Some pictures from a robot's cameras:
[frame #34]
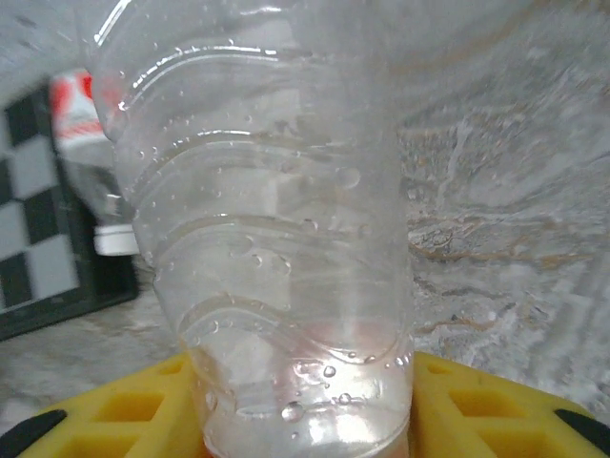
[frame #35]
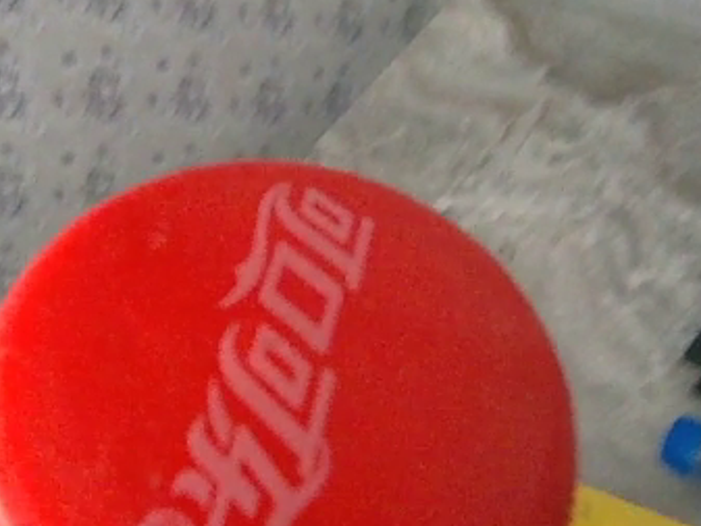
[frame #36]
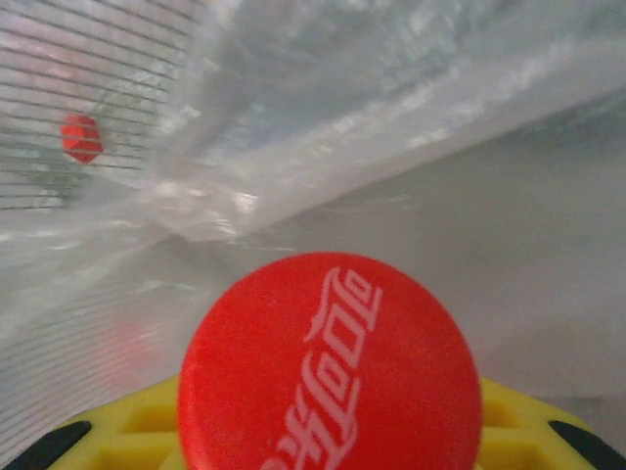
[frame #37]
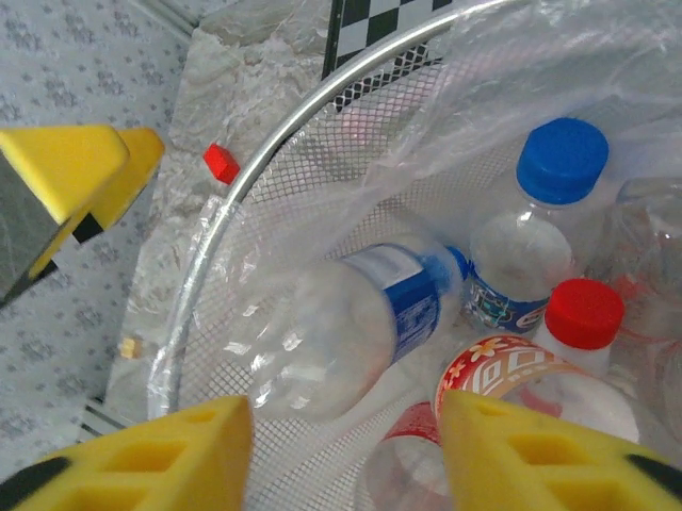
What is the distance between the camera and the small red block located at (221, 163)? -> ~598mm
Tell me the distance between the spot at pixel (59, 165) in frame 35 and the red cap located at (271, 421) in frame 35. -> ~665mm
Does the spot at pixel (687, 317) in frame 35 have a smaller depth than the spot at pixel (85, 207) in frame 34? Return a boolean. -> false
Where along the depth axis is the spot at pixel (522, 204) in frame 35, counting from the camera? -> ~618mm
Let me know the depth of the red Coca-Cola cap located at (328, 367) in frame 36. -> ~49mm
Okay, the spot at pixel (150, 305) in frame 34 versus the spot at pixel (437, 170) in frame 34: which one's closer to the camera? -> the spot at pixel (437, 170) in frame 34
